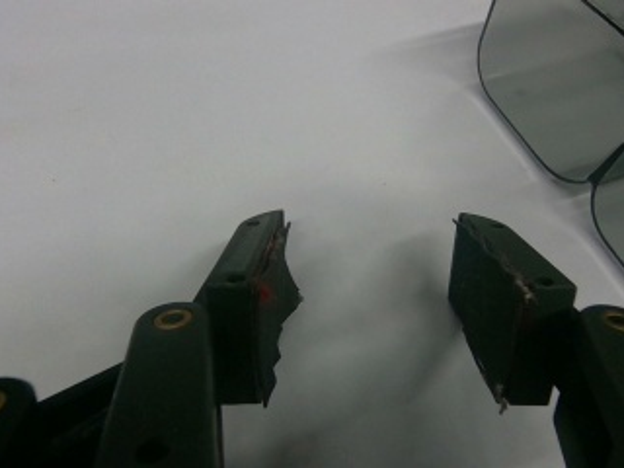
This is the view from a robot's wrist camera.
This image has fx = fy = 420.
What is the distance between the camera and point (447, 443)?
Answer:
It's 9.1 centimeters away.
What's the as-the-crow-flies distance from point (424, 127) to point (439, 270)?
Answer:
~5.1 centimeters
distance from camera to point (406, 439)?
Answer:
The depth is 9.1 centimeters.
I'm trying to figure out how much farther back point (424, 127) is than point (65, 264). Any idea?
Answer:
Looks like 2.2 centimeters.
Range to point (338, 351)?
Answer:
10.1 centimeters from the camera.
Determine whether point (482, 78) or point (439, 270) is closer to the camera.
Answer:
Point (439, 270).
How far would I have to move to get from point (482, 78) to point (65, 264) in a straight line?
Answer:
Straight line: 14.5 centimeters.
